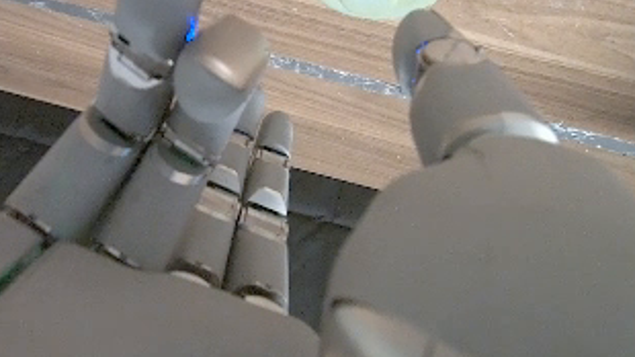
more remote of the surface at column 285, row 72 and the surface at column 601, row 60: surface at column 285, row 72
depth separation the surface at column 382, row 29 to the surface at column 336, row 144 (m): 0.19
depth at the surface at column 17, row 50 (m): 0.37
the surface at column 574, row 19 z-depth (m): 0.23
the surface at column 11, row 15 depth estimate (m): 0.31
